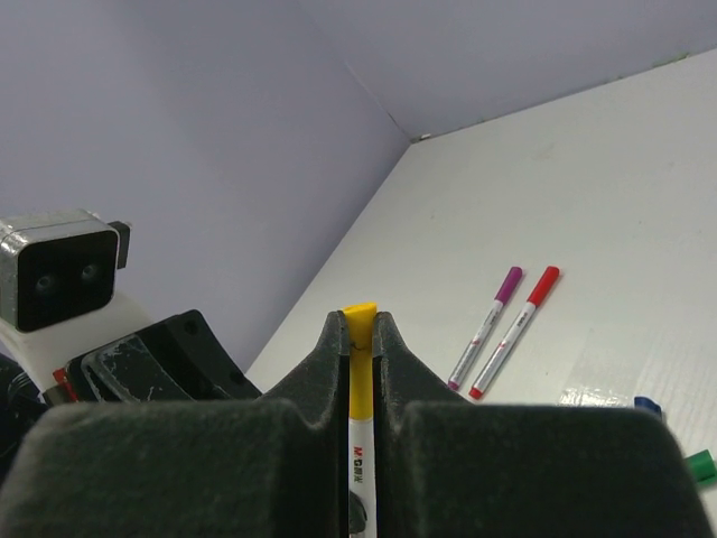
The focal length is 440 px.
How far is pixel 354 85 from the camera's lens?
0.869 m

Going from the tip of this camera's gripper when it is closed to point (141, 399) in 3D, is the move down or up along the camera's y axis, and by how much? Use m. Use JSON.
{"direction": "down", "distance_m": 0.032}

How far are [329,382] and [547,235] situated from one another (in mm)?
422

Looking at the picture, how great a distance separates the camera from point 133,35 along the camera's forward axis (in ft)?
2.171

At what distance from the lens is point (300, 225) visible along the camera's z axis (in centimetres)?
82.6

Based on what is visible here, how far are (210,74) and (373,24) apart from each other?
28.9 centimetres

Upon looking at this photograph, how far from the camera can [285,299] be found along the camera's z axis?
81.9 cm

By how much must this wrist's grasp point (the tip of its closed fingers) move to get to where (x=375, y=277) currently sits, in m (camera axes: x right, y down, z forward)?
(0.016, -0.012, 0.504)

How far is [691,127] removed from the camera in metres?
0.414

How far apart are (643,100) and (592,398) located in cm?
36.6

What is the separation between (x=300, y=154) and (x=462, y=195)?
0.338 m

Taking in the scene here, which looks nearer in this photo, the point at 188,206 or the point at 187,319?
the point at 187,319

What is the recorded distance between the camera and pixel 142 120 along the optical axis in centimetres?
67.5

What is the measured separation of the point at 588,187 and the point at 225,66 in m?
0.605

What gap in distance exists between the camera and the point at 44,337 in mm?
174

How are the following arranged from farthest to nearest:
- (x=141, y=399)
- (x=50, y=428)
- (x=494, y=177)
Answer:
(x=494, y=177) > (x=141, y=399) > (x=50, y=428)

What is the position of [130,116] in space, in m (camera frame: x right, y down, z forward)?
(-0.360, -0.243, 0.666)

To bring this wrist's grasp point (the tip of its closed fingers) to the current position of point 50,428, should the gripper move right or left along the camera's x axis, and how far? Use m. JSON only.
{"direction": "left", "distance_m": 0.023}

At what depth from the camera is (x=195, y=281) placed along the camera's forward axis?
2.403ft

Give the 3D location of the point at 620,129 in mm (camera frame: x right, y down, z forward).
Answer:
(283, -162, 485)

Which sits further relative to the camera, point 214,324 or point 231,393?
point 214,324

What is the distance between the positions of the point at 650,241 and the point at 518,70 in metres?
0.414

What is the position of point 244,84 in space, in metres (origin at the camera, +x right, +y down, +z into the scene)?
(-0.209, -0.328, 0.754)

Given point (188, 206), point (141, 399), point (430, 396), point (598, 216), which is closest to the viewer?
point (430, 396)

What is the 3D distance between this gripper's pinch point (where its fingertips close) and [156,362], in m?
0.094

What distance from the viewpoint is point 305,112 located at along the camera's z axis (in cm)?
81.8

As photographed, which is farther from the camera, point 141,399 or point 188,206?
point 188,206
